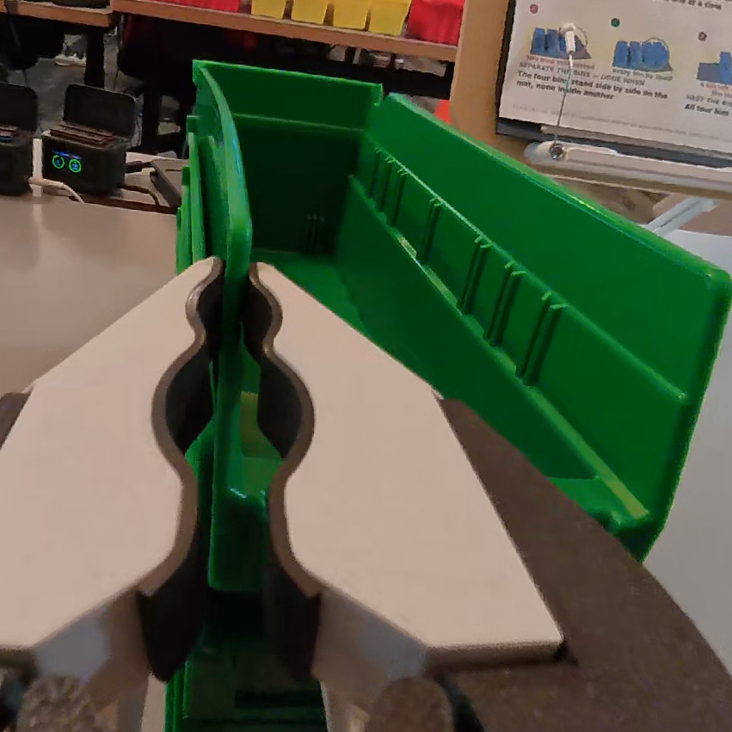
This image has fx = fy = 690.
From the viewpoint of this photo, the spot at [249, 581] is 14.7 cm away.
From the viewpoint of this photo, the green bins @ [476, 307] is 25.4 cm away.
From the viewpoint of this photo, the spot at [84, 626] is 6.3 cm away.
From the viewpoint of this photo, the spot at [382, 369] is 10.3 cm away.
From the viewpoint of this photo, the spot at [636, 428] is 17.9 cm away.
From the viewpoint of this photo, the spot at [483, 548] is 7.8 cm away.
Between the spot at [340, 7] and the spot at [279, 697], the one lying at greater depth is the spot at [340, 7].
